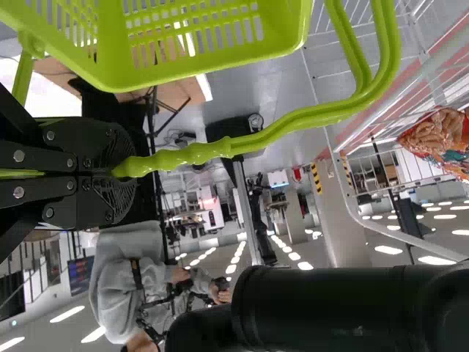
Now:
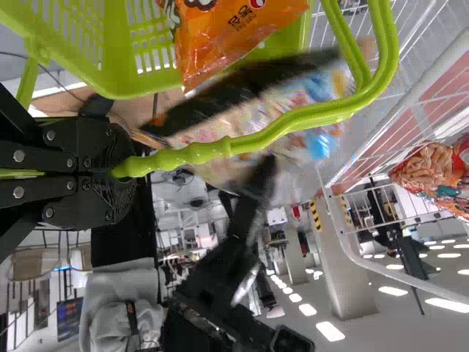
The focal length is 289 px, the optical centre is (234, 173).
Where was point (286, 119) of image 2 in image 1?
moved
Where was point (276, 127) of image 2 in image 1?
moved
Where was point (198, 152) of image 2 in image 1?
moved
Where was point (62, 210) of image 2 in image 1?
on the gripper
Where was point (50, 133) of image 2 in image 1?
on the gripper
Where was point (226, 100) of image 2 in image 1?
moved
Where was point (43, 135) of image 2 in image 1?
on the gripper
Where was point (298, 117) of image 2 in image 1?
moved
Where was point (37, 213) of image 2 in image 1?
on the gripper
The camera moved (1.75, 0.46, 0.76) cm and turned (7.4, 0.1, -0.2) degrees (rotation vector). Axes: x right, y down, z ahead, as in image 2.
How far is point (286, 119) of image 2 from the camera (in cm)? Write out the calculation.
Match in image 1: it moved, so can't triangulate
Estimated depth ≈ 17.7 cm
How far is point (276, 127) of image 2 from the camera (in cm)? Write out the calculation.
Match in image 1: it moved, so can't triangulate
Estimated depth ≈ 17.7 cm
